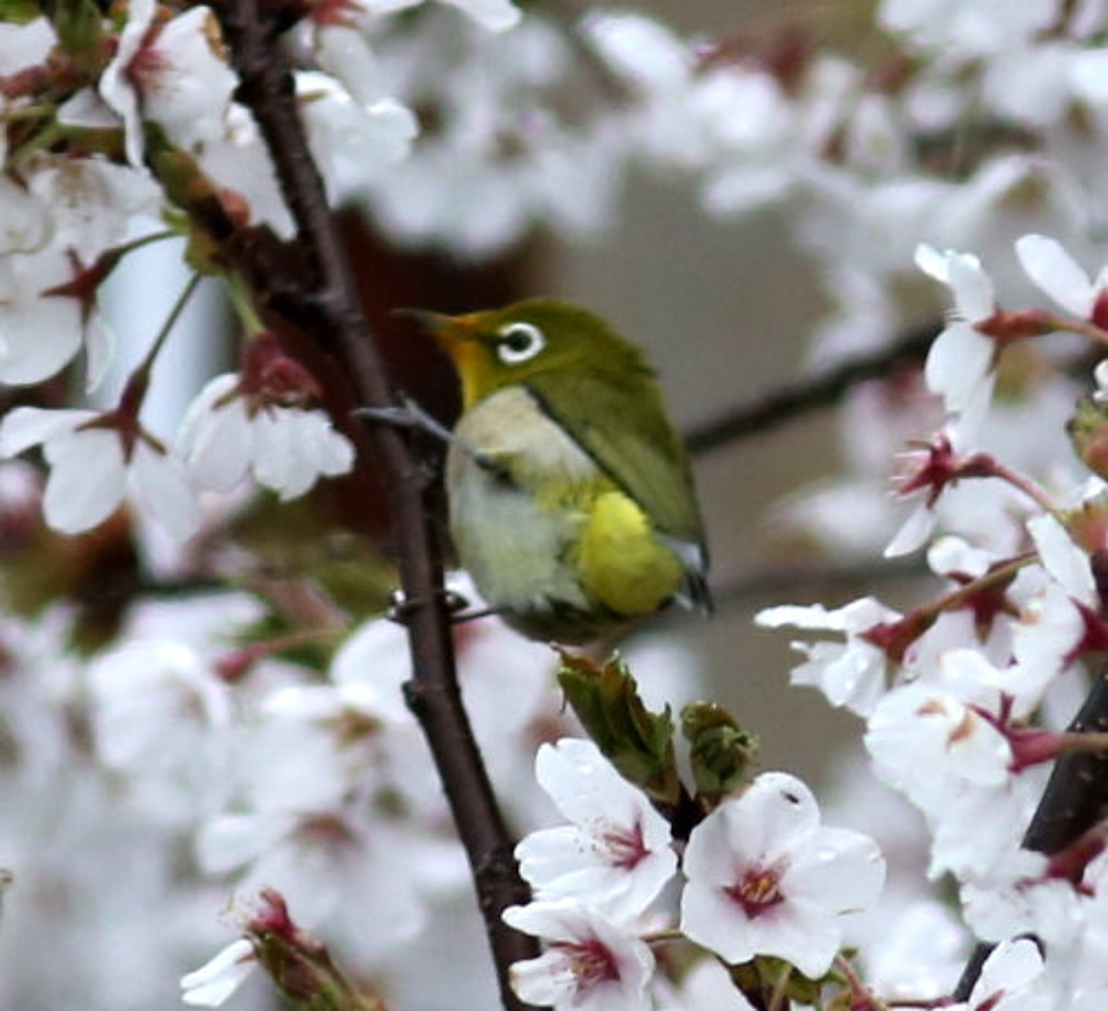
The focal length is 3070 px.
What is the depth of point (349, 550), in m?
0.655
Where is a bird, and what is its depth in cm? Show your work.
Location: (568, 473)
Edges: (506, 309), (621, 628)
Apparent span = √((621 − 506)² + (628 − 309)²) = 339 px
Actual span ≈ 6.4 cm
Distance = focal length × actual span / apparent span = 3070 × 6.4 / 339 = 58.0 cm
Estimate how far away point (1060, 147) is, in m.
0.721
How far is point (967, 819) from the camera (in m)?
0.408
